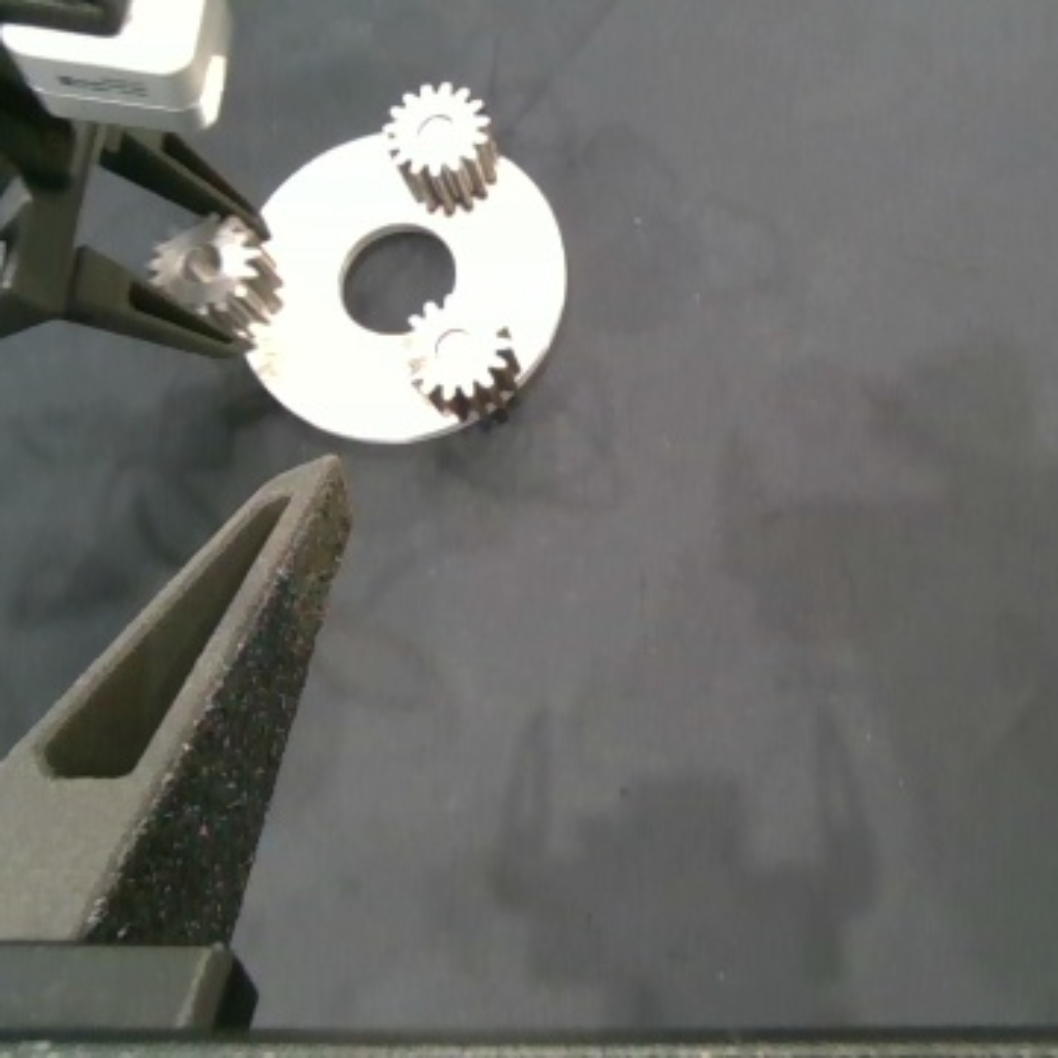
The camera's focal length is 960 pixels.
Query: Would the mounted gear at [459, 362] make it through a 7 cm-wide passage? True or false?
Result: True
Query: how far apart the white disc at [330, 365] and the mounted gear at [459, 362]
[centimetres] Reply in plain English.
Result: I'd say 6.7 cm.
